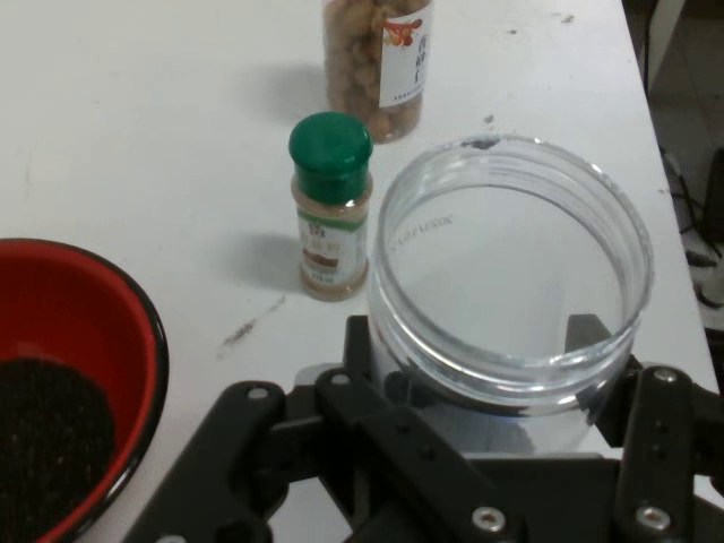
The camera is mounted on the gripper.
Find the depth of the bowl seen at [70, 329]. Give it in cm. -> Roughly 32.5 cm.
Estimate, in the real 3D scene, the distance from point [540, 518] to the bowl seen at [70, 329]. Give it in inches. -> They're about 10.9 in apart.
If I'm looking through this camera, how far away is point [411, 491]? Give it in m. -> Estimated at 0.102 m.
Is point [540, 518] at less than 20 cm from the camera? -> Yes
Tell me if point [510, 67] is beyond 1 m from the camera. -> No
